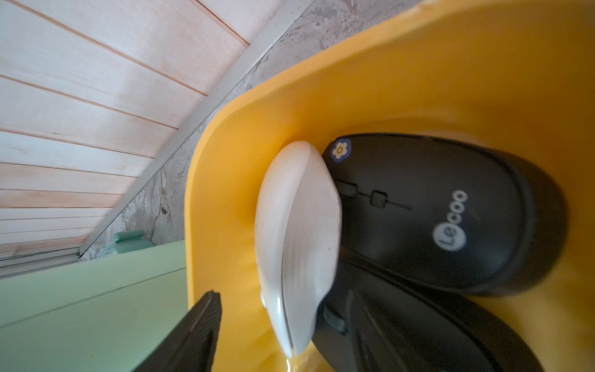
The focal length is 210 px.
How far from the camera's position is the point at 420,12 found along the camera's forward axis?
5.5 centimetres

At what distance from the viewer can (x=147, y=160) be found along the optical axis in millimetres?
303

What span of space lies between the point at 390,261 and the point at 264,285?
0.202 feet

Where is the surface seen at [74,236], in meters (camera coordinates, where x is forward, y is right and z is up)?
(0.473, -0.480, -0.113)

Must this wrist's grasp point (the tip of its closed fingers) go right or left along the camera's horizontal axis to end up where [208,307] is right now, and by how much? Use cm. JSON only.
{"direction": "left", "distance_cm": 3.2}

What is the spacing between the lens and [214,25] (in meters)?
0.180

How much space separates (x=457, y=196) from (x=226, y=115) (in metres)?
0.099

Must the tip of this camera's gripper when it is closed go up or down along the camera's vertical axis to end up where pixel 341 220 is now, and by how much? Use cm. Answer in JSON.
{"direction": "up", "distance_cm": 3.4}

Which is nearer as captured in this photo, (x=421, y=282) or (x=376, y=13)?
(x=421, y=282)

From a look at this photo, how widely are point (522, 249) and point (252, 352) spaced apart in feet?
0.470

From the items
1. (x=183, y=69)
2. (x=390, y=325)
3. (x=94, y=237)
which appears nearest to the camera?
(x=390, y=325)

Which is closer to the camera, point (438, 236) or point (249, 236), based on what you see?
point (438, 236)

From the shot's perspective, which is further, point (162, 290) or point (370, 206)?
point (162, 290)

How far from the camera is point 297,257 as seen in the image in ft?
0.314

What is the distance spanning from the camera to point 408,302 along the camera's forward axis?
0.280 feet

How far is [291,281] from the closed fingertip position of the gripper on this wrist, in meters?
0.009

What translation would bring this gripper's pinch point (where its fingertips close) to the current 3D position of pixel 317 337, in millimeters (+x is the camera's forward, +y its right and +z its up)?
(17, 16, -27)

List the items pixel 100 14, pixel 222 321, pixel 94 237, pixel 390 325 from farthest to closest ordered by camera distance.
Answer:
pixel 94 237
pixel 100 14
pixel 222 321
pixel 390 325

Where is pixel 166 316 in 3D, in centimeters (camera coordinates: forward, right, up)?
(15.0, -8.6, -9.0)

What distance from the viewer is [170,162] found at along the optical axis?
26.5 cm

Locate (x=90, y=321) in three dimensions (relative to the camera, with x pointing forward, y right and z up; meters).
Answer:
(0.119, -0.112, -0.074)

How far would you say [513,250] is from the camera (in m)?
0.068

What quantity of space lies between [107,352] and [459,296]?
0.185m

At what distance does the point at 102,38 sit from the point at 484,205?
24.9cm

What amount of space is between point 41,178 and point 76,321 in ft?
0.877

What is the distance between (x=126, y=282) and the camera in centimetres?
14.2

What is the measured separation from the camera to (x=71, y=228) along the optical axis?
433 millimetres
